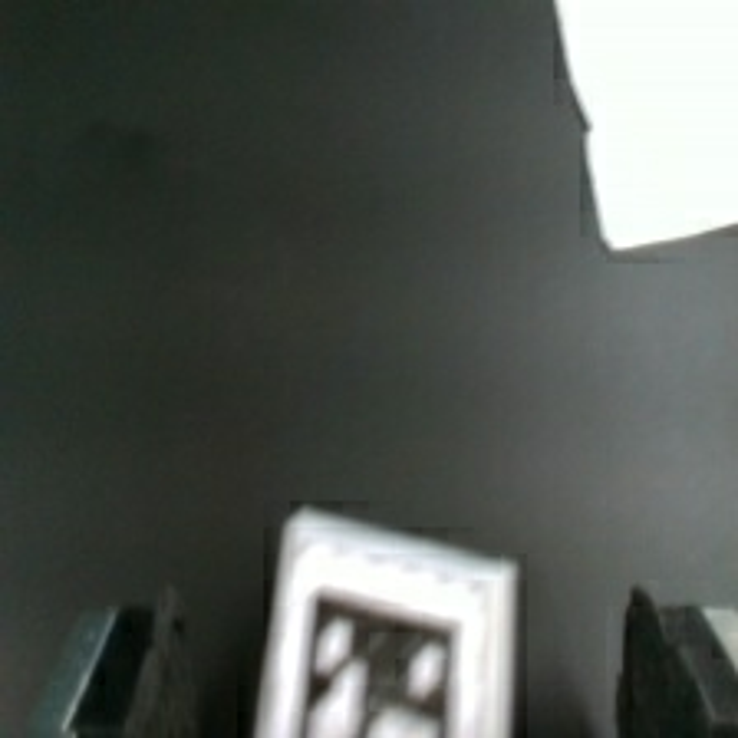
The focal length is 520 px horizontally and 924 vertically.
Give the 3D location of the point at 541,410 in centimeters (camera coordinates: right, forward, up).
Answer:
(3.4, 10.7, -0.5)

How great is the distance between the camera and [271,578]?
9.8cm

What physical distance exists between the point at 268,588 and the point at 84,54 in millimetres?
85

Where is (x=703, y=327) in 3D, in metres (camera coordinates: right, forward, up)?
(0.070, 0.111, 0.004)

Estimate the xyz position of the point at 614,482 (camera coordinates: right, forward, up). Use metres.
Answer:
(0.048, 0.104, -0.013)

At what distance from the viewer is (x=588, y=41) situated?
0.127 meters

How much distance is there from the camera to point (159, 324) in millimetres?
109

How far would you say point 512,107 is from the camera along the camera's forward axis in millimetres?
123

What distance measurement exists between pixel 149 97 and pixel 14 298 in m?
0.038

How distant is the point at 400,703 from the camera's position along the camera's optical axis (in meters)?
0.066

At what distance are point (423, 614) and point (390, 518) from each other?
33mm

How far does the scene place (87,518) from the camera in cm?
10.0

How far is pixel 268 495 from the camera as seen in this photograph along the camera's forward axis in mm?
102

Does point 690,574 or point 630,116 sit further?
point 630,116

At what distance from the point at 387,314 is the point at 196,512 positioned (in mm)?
44

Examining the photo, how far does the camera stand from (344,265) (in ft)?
0.370

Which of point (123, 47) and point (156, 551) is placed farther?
point (123, 47)

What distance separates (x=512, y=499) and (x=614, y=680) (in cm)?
2.5

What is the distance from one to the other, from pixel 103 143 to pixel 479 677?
10.3cm

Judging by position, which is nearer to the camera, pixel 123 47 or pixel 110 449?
pixel 110 449

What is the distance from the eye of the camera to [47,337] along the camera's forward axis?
108mm
